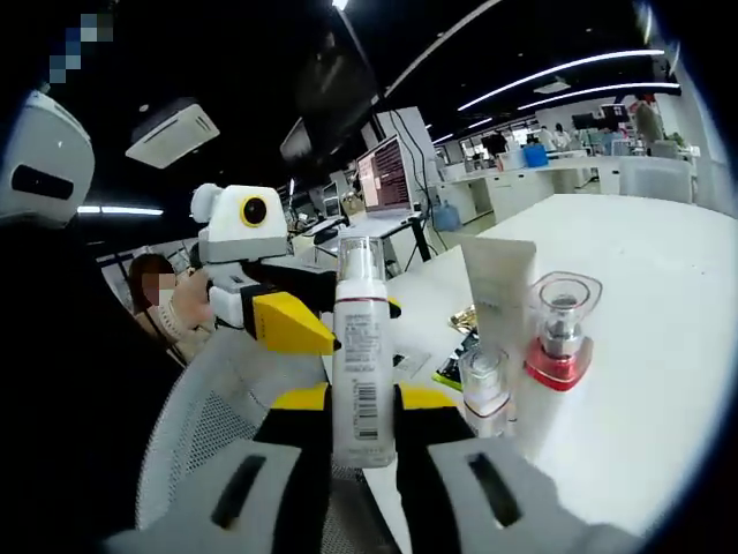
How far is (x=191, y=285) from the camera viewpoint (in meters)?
0.196

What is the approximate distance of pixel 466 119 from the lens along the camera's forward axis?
4492 millimetres

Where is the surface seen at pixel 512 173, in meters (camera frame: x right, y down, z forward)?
(1.661, -1.173, 2.233)

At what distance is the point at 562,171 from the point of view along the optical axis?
1.994 meters

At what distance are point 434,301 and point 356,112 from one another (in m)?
0.498

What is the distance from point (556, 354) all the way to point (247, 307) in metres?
0.170

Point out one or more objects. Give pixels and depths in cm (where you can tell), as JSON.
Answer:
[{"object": "tube", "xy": [499, 289], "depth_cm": 12.7}, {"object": "white table", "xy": [646, 346]}, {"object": "upright white pump bottle", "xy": [361, 358], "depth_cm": 10.5}]

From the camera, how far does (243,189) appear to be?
0.567 ft

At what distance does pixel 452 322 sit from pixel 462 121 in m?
5.977

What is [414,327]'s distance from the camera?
408 millimetres

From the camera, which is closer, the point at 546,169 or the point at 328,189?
the point at 328,189

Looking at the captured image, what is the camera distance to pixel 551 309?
9.3 centimetres

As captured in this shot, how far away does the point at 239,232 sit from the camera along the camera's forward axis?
173mm

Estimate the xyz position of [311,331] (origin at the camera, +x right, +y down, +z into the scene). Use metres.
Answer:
(-0.026, 0.026, 0.110)

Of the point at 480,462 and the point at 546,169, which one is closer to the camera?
the point at 480,462

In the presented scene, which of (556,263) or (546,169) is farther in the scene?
(546,169)

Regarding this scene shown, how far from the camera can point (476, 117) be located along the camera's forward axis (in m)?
4.360

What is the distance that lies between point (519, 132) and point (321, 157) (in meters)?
5.588
